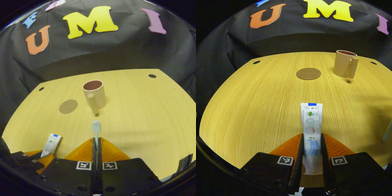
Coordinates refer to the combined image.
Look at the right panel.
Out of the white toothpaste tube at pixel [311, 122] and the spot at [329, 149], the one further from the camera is the white toothpaste tube at pixel [311, 122].
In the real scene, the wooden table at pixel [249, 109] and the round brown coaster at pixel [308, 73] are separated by 23.4 cm, point to point.
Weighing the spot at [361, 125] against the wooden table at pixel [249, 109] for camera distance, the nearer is the spot at [361, 125].
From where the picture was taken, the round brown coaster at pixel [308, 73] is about 30.0 cm away.
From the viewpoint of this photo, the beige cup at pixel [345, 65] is 22.4 cm away.
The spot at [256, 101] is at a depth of 24.1 cm.
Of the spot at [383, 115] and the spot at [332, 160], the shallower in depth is the spot at [332, 160].
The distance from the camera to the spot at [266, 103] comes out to 22.9 cm.
